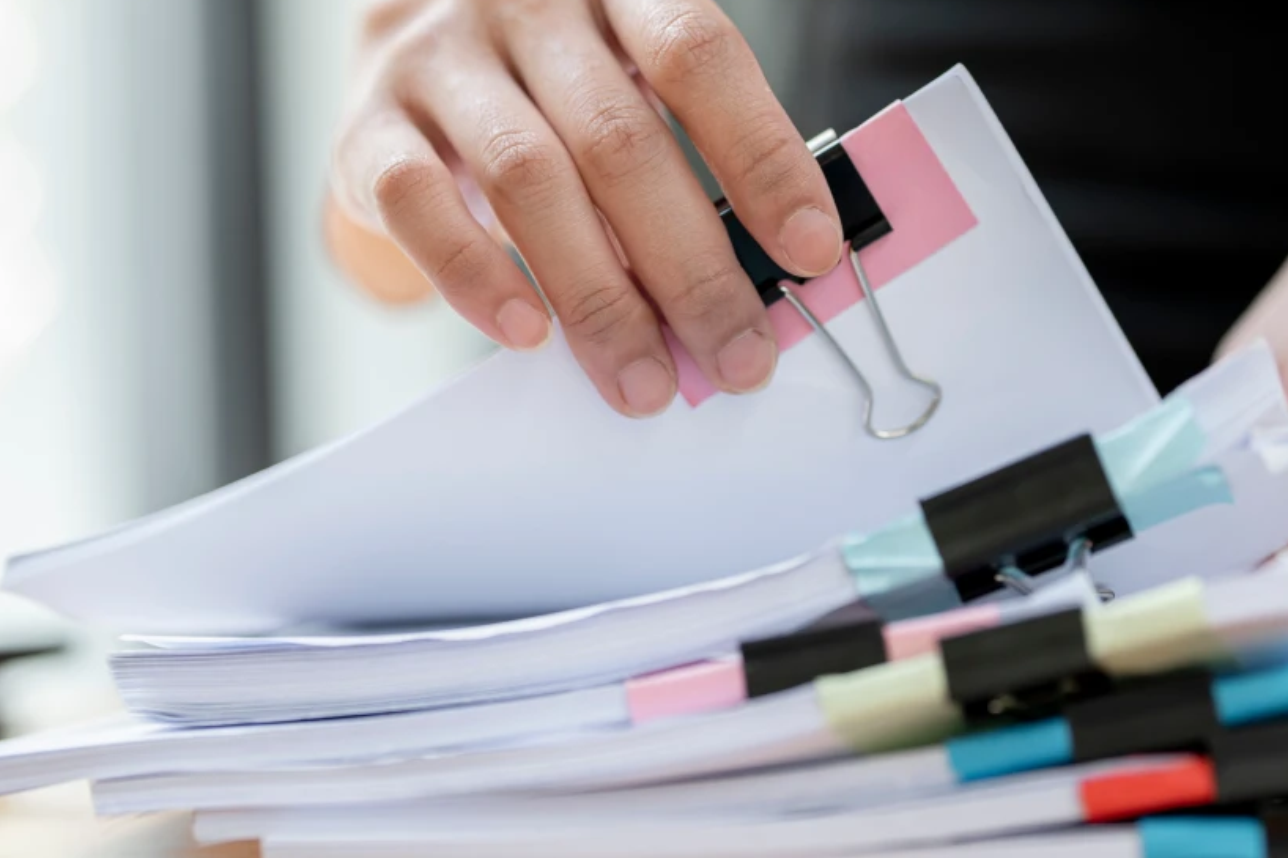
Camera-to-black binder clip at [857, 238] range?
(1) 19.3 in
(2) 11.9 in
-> 1
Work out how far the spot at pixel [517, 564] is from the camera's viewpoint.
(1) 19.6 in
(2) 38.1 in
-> 1
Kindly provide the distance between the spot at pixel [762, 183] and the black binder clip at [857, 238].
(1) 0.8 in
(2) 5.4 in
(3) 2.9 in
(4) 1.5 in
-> 1
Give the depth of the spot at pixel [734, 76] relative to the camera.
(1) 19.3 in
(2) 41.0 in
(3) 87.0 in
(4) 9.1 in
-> 1
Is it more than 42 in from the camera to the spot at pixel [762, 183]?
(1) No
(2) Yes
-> 1
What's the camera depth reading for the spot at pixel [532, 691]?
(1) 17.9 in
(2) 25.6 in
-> 1
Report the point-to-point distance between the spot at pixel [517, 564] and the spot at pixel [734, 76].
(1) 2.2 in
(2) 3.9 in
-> 2
